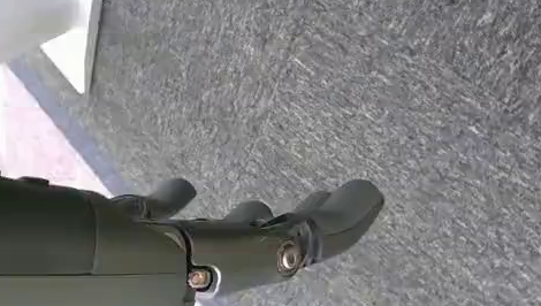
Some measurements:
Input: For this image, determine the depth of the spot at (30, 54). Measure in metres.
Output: Roughly 1.387 meters
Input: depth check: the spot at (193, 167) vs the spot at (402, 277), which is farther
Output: The spot at (193, 167)
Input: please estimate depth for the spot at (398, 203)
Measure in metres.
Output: Roughly 0.717 meters
